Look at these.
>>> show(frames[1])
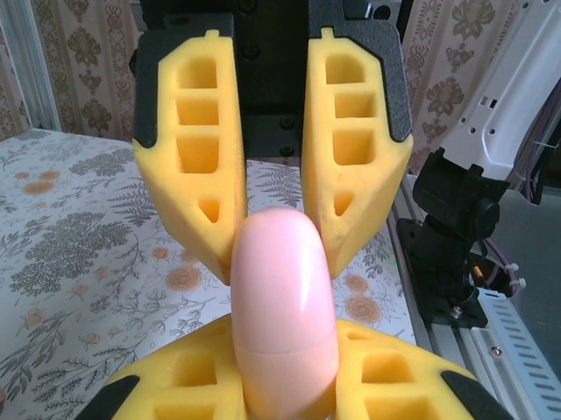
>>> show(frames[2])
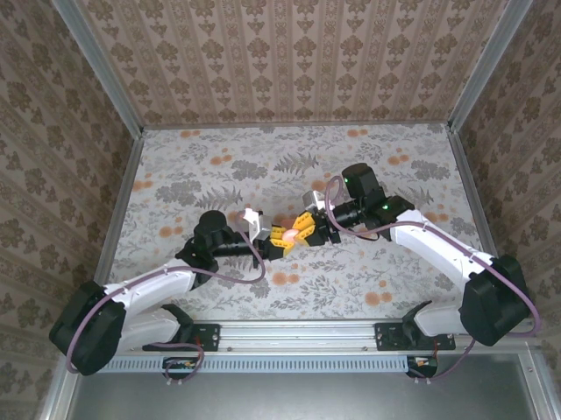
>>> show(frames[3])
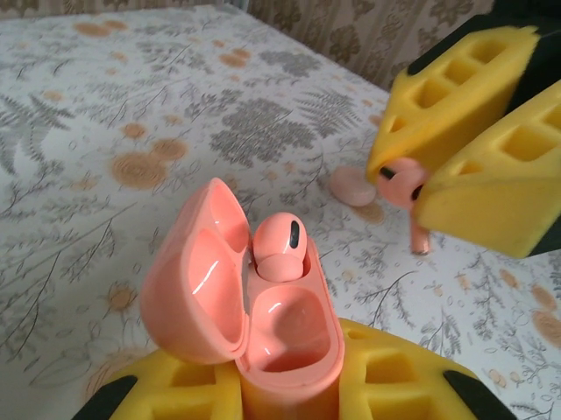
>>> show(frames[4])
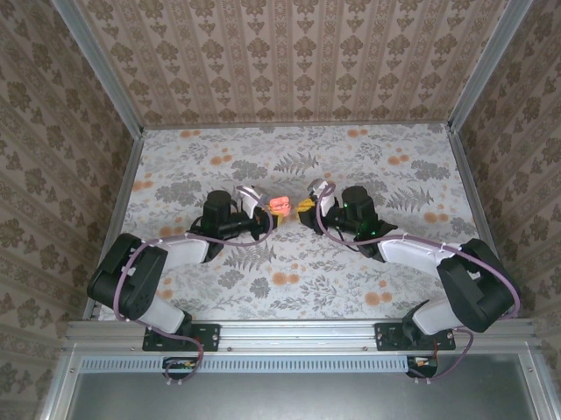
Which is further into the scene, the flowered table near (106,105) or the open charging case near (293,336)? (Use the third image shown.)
the flowered table
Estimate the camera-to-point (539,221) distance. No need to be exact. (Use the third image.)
0.09 m
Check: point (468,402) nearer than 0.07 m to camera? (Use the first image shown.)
yes
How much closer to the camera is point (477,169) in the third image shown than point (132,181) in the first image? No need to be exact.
0.47 m
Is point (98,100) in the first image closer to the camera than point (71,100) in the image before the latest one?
no
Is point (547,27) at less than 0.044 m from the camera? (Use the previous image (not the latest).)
no
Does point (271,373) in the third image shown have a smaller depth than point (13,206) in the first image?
yes
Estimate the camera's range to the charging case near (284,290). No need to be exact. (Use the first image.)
0.06 m
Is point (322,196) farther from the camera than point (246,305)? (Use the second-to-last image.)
yes
